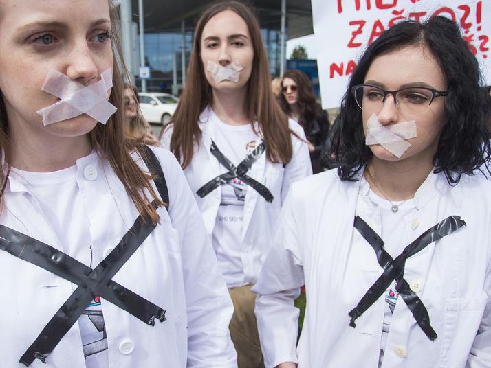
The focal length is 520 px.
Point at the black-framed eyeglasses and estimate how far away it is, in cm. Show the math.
Position in the image: (399, 96)
Opposite edges: (354, 96), (448, 94)
Apparent size = √((448 − 354)² + (96 − 94)²) = 94 px
True size ≈ 13.0 cm
Distance from the camera = focal length × true size ÷ apparent size = 520 × 13.0 ÷ 94 = 71.9 cm
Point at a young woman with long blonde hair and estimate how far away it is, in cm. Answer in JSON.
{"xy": [239, 183], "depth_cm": 110.5}
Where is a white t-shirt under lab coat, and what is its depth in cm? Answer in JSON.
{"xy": [91, 321], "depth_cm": 57.4}
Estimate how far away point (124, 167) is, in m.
0.638
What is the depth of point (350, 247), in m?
0.742
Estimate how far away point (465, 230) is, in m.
0.696
